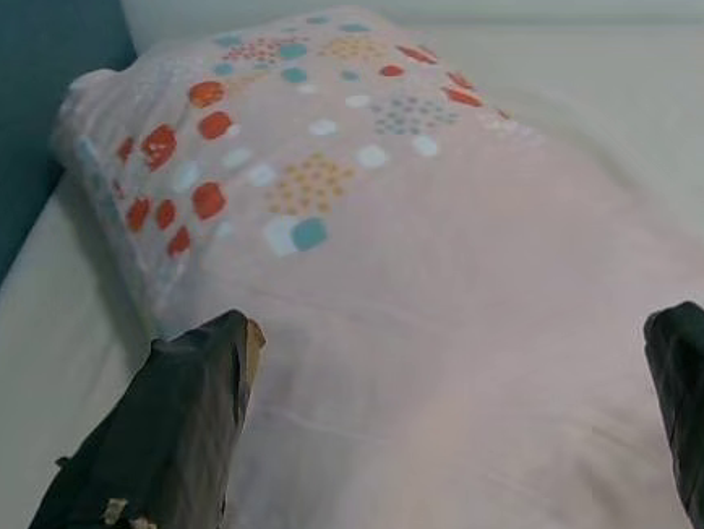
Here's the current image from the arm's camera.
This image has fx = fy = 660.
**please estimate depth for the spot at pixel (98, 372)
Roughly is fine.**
The distance from the camera to the spot at pixel (98, 372) is 53 centimeters.

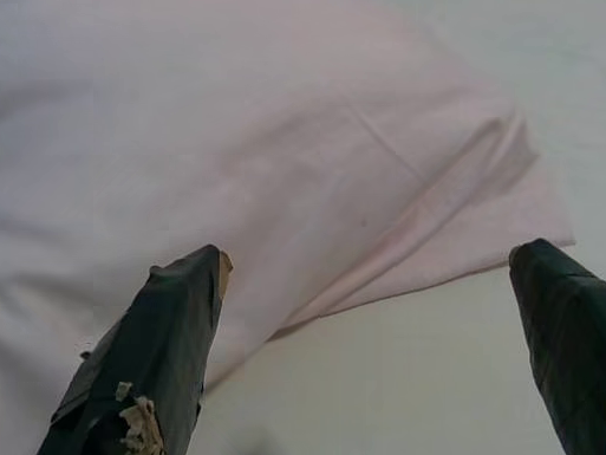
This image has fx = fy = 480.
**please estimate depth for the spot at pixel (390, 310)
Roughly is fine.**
The distance from the camera to the spot at pixel (390, 310) is 27 centimeters.

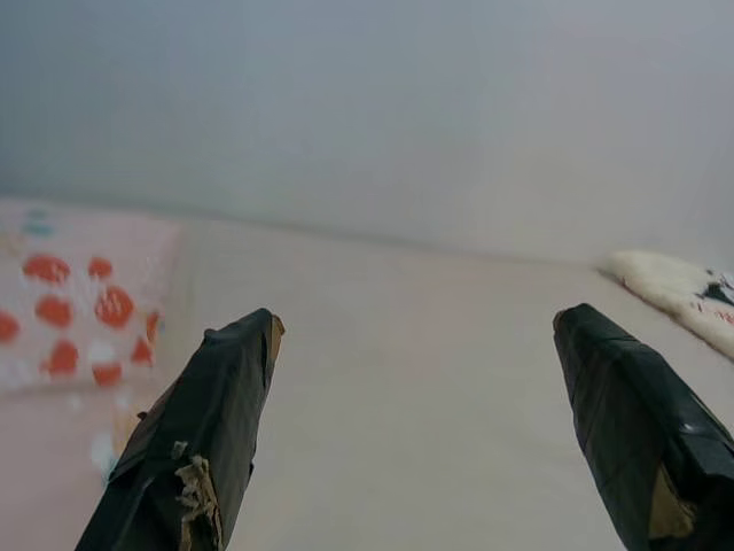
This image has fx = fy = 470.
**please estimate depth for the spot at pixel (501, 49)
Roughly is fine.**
The distance from the camera to the spot at pixel (501, 49) is 86 centimeters.

